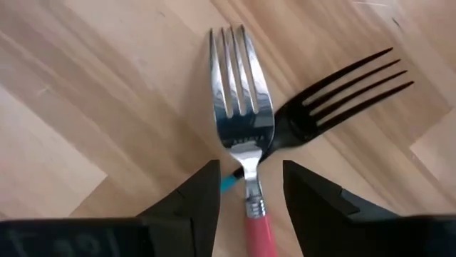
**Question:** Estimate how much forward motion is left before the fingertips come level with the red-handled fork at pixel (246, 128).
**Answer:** For the fingertips to be even with the red-handled fork at pixel (246, 128), the arm must advance 0.7 centimetres.

